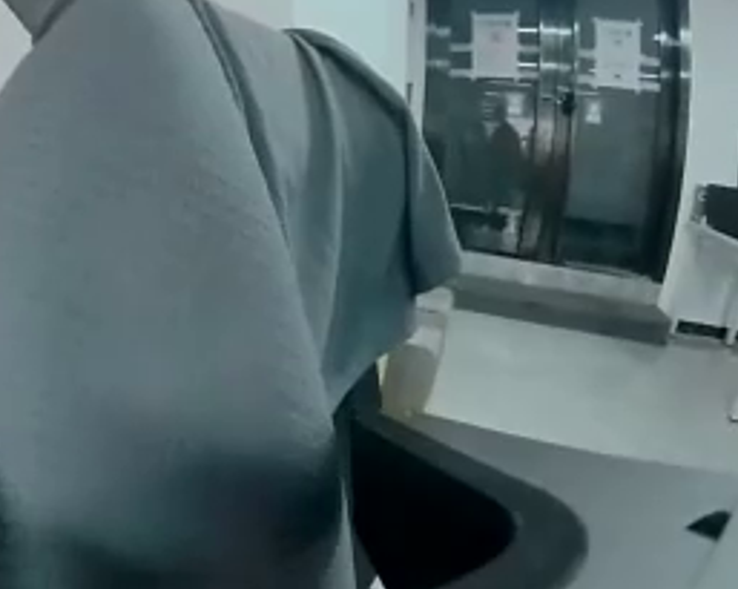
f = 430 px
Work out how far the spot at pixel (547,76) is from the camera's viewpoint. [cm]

Depth: 298.2 centimetres.

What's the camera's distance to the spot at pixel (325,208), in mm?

Close to 270 millimetres.

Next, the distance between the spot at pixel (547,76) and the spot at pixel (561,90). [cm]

It's about 13.7 centimetres.

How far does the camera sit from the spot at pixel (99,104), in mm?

I'd estimate 81 millimetres.

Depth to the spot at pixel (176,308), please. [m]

Around 0.089 metres.

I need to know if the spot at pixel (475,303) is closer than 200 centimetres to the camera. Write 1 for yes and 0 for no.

0

